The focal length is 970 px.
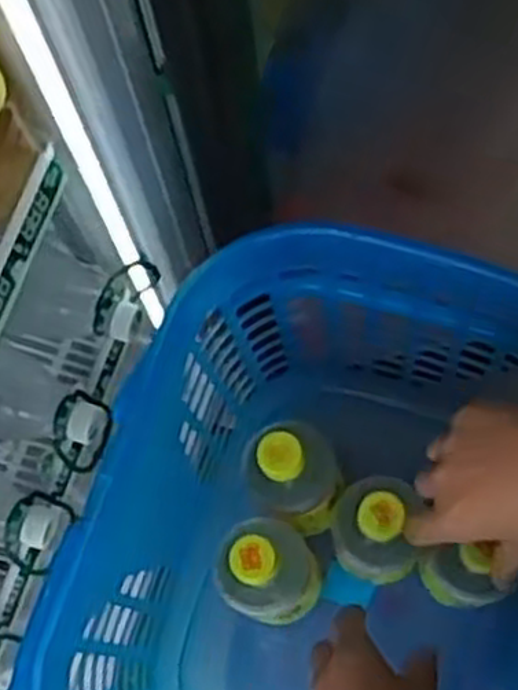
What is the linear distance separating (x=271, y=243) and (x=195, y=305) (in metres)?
0.06

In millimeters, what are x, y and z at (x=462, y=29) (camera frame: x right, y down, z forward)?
(149, -228, 725)

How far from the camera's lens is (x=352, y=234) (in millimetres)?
616

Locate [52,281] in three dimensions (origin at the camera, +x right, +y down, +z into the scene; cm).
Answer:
(-16.8, -5.1, 81.4)

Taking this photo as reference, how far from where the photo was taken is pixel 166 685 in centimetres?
74.4

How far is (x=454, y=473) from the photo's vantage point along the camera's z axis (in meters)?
0.54

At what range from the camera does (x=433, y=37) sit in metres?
0.73

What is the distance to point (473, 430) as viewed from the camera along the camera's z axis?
1.773ft

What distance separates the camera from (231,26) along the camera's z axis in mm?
551

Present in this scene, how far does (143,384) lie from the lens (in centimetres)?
63.2

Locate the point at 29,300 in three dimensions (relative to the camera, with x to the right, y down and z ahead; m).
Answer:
(-0.187, -0.035, 0.812)

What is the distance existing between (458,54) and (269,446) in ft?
1.09

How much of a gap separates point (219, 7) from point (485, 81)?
293mm

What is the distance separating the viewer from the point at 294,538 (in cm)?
67.9

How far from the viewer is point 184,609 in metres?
0.77

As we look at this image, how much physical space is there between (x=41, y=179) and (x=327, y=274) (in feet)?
0.63
